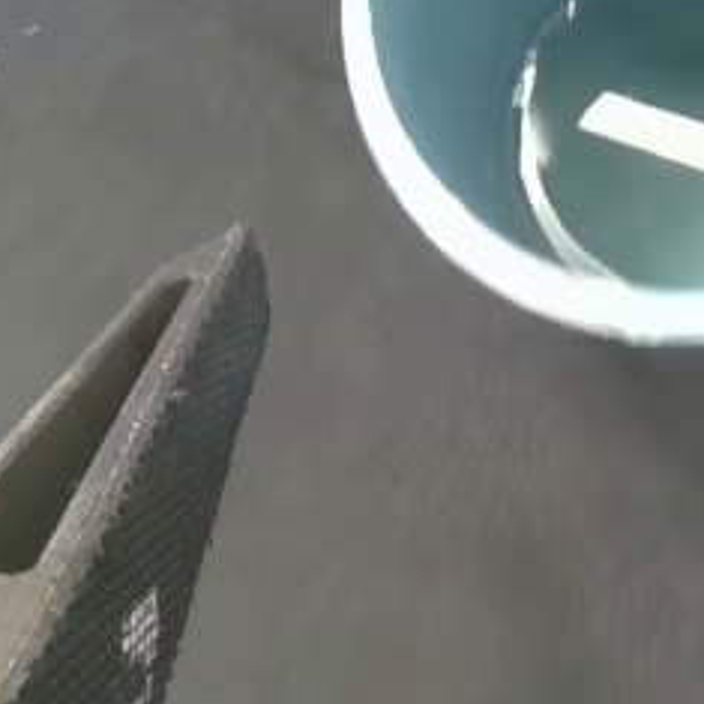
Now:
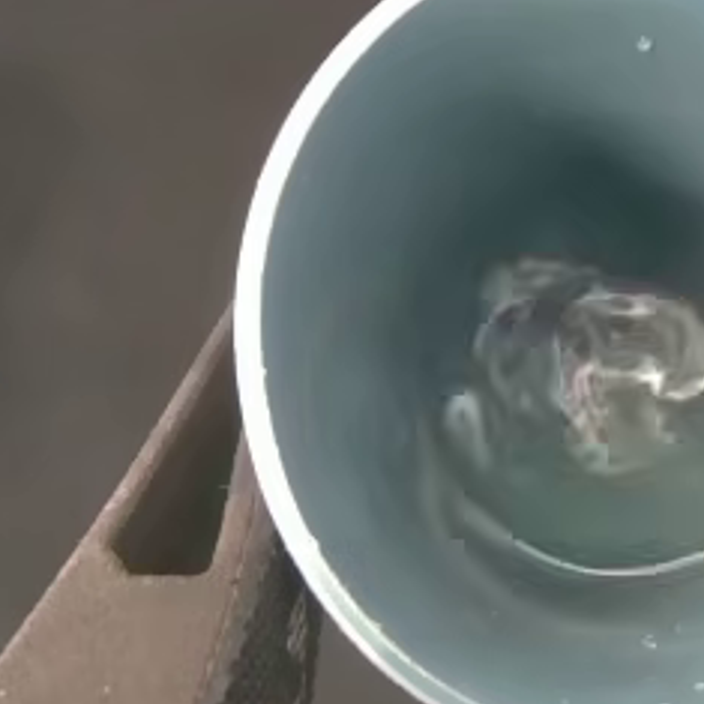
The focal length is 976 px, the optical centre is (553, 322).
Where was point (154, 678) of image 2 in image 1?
on the gripper
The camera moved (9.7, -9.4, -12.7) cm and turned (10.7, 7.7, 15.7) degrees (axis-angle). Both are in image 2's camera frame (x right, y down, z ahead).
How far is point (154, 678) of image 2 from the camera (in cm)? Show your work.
Same point in image 1: it moves with the camera, so can't triangulate
Estimated depth ≈ 7.7 cm
